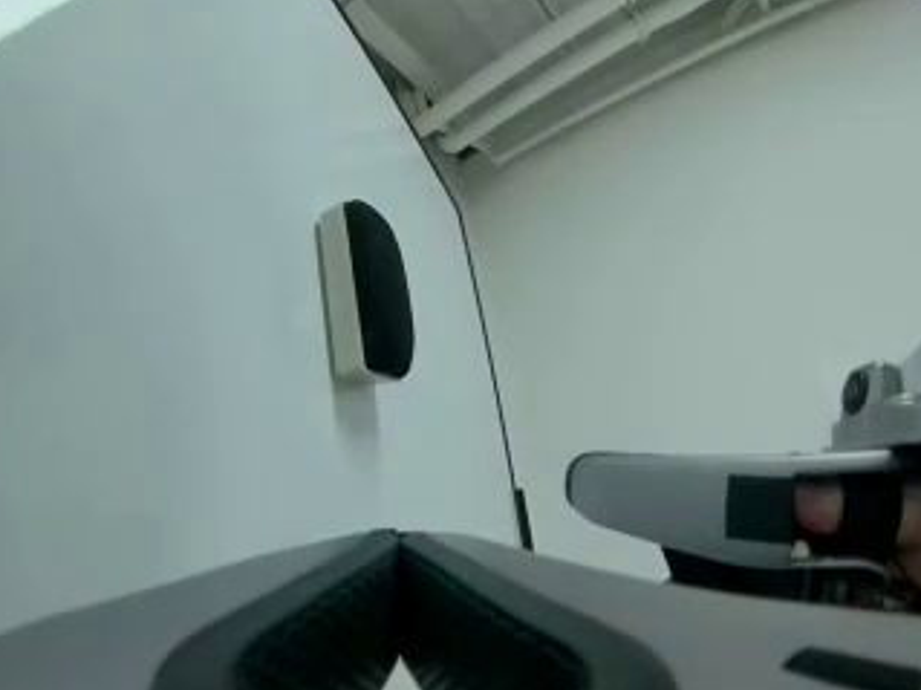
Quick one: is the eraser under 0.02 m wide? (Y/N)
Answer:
N
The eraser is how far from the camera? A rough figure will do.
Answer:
0.25 m
